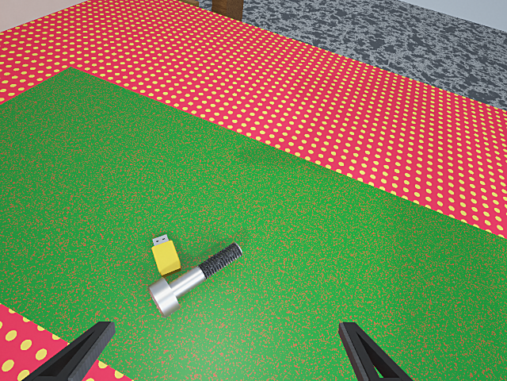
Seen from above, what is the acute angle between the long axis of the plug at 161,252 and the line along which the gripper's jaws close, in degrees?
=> 63
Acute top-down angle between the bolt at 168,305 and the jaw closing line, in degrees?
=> 38
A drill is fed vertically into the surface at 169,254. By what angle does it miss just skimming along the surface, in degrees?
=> 90
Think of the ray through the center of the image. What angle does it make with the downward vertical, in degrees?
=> 38
